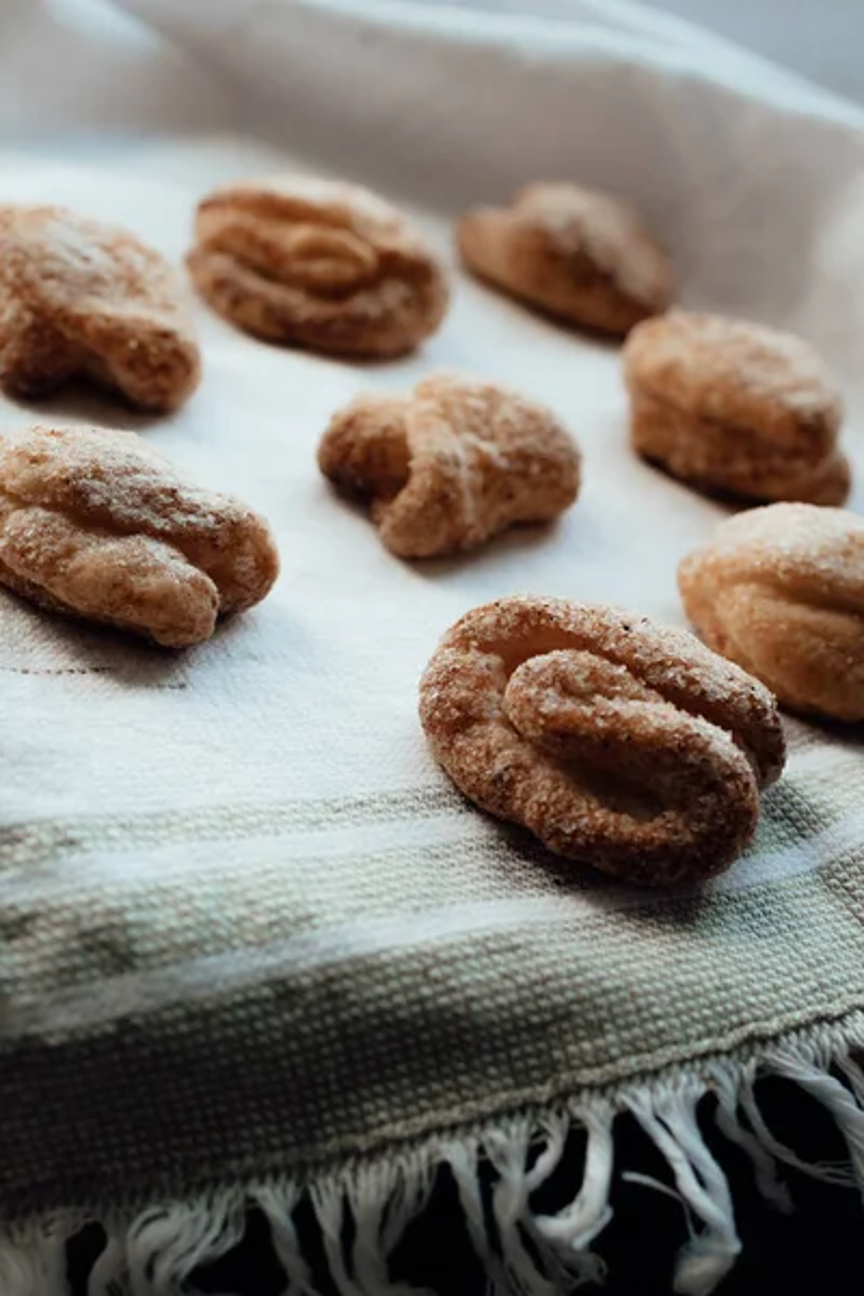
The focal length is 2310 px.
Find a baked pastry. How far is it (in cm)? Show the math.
Position in the image: (601, 737)
Endpoints: (433, 659), (757, 802)
Apparent size = sqrt((757 - 433)^2 + (802 - 659)^2) = 354 px
True size: about 6.0 cm
Depth = focal length * true size / apparent size = 2310 * 6.0 / 354 = 39.2 cm
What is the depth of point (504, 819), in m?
0.391
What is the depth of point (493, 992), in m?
0.358
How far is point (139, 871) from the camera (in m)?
0.353
